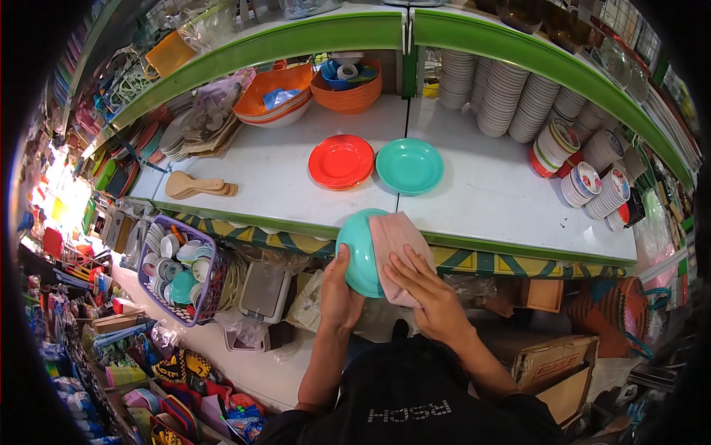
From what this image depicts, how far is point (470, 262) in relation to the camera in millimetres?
534

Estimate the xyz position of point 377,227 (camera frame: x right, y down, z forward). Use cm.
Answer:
(1.8, 0.4, 32.7)

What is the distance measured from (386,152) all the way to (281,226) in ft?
0.950

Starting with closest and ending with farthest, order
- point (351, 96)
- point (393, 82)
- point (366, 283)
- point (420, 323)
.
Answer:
point (420, 323)
point (366, 283)
point (351, 96)
point (393, 82)

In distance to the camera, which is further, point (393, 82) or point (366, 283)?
point (393, 82)

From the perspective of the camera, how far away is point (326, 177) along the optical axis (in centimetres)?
47.5

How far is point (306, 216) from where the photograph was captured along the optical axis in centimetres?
48.2

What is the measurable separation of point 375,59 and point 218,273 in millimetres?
810

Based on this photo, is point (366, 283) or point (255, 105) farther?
point (255, 105)

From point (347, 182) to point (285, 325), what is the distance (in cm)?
93.9

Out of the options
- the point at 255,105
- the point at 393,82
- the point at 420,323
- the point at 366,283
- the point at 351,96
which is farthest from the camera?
the point at 393,82

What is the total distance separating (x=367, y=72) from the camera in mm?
486

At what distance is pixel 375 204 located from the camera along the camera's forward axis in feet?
1.563

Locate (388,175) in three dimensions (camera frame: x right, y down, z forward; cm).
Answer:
(5.0, -10.3, 47.4)

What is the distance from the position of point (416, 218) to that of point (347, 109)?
311 mm

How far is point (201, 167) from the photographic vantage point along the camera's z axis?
588 mm

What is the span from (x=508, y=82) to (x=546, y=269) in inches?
20.42

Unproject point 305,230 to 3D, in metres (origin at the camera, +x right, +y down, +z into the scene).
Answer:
(-0.130, 0.013, 0.485)

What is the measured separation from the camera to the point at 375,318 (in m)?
1.302

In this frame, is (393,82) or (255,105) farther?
(393,82)

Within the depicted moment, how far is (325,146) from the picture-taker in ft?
1.622

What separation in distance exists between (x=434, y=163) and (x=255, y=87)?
1.844ft

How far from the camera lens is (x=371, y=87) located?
49.2 centimetres
